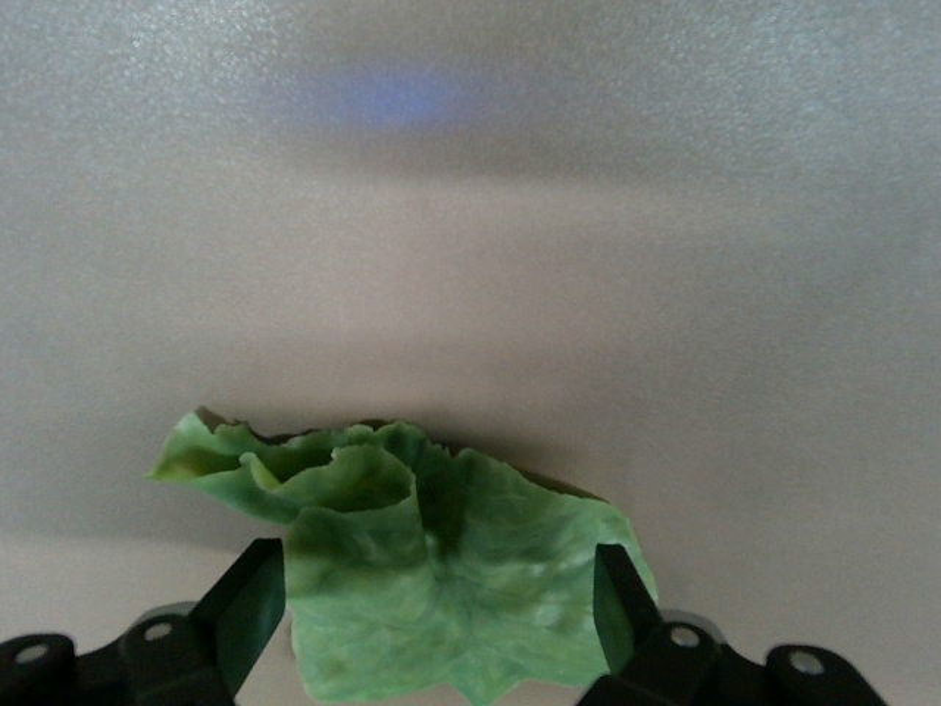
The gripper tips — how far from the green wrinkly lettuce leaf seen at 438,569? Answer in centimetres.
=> 1.3 cm.
